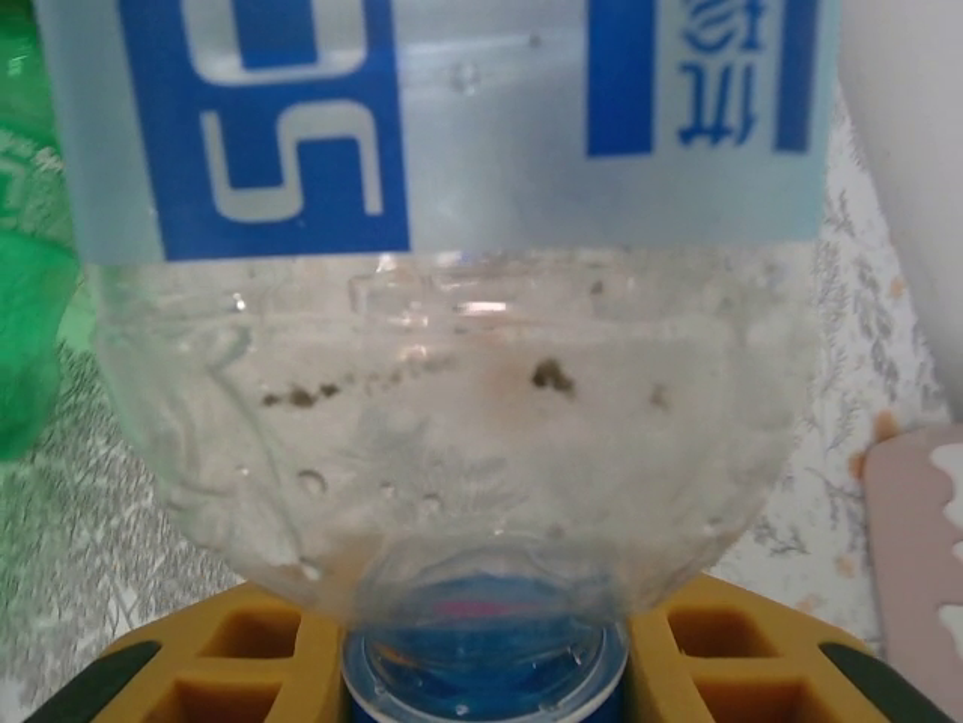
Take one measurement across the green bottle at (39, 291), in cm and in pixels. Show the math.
Physical span ≈ 12.0 cm
Endpoints: (39, 48), (39, 434)
Apparent span = 434 − 48 = 386 px
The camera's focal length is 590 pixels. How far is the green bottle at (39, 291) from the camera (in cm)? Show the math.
Depth = focal length × physical span / apparent span = 590 × 12.0 / 386 = 18.3 cm
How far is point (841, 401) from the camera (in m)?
0.400
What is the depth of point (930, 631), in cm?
36.9
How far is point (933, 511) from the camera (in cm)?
35.9
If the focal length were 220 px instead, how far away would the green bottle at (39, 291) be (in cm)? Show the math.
Depth = focal length × physical span / apparent span = 220 × 12.0 / 386 = 6.8 cm
